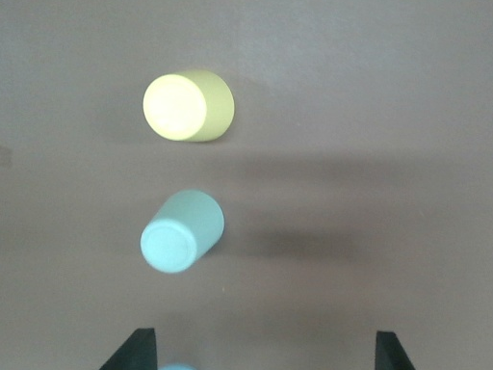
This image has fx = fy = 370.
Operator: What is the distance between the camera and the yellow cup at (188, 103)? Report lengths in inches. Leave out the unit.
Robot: 12.7
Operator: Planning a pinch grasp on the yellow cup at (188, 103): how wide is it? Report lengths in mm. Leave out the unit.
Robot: 62
